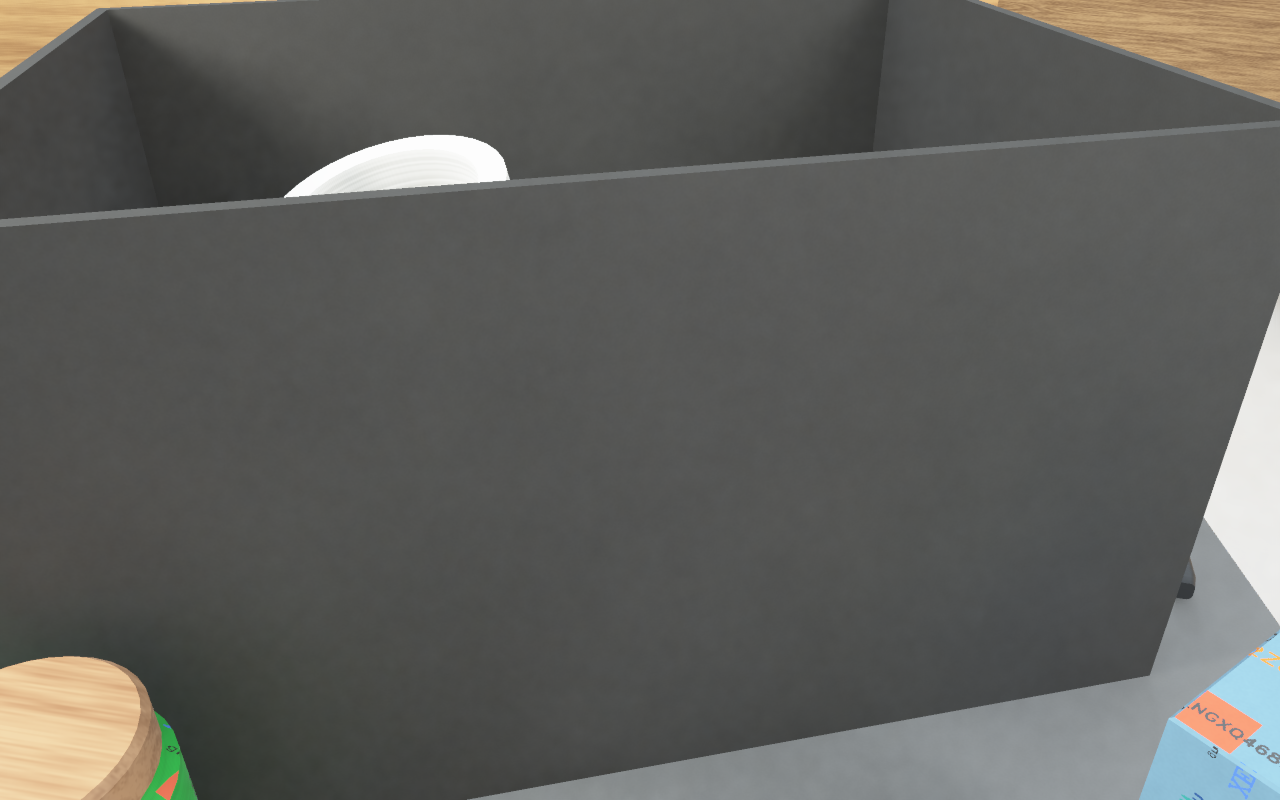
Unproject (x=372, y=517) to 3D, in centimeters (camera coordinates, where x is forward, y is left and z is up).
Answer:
(29.0, 7.6, -3.4)

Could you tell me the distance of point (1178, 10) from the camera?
303.4 cm

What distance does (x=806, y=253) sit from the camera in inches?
10.91

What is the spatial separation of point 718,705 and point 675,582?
0.203 feet

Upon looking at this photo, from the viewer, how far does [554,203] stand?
25.5cm

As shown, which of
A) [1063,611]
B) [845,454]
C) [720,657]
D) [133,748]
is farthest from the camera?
[1063,611]

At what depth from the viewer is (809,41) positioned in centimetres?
54.8

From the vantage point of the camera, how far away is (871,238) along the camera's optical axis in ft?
0.92

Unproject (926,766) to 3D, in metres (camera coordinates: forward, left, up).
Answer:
(0.367, -0.104, -0.132)

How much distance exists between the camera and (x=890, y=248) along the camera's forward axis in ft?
0.92

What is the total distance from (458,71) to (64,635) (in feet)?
1.10

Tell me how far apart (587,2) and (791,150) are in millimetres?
142

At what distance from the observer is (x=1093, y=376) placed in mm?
320

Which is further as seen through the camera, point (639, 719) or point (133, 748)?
point (639, 719)

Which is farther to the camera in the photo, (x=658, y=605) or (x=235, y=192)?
(x=235, y=192)

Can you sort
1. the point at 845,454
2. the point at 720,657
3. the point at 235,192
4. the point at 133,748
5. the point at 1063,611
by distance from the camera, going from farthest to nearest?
the point at 235,192
the point at 1063,611
the point at 720,657
the point at 845,454
the point at 133,748

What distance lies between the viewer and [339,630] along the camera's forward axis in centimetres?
30.8

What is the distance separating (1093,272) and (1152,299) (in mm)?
25

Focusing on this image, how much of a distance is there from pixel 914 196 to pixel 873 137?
1.076ft

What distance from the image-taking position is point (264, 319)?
0.834ft

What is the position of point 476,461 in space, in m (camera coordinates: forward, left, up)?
(0.288, 0.046, -0.017)

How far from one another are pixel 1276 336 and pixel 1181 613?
2675 mm

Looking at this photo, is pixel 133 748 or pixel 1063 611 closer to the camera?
pixel 133 748
